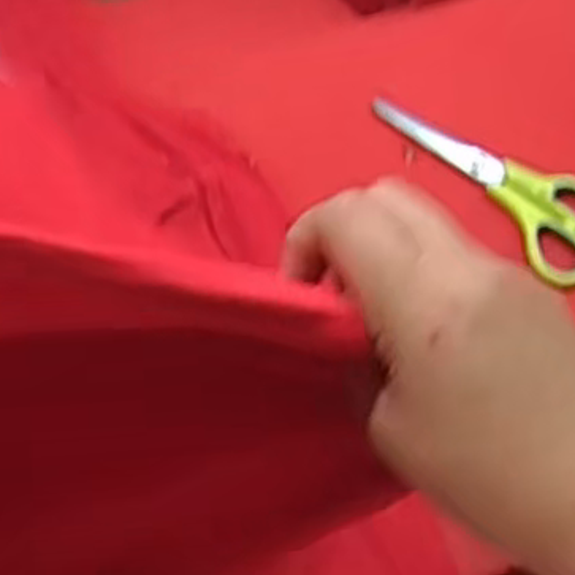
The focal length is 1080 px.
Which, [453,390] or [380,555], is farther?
[380,555]

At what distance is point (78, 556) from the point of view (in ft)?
1.452

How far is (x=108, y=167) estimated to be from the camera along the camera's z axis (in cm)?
61.4

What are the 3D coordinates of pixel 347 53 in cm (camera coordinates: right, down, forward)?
(4.3, -16.7, 76.1)

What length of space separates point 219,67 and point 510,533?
18.96 inches

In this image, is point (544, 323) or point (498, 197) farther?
point (498, 197)

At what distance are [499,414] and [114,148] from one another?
1.181ft

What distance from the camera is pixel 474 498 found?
1.160 feet

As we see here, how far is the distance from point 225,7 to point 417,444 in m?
0.503

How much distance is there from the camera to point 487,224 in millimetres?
706

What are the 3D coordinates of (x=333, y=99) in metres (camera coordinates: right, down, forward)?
(0.032, -0.131, 0.744)

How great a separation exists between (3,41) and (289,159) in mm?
215

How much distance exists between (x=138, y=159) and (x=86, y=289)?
0.323m

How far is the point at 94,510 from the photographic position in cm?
43.9

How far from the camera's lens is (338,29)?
770 mm

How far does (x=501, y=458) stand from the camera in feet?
1.140

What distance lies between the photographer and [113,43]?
759mm

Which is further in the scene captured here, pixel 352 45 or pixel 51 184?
pixel 352 45

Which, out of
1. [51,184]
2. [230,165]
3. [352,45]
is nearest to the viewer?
[51,184]

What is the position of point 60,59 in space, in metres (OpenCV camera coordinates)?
(-0.158, -0.159, 0.739)

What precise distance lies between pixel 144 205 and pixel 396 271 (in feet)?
0.919

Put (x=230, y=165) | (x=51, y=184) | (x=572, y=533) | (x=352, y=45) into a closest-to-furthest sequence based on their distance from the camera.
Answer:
(x=572, y=533), (x=51, y=184), (x=230, y=165), (x=352, y=45)

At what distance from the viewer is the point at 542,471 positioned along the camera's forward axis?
346mm
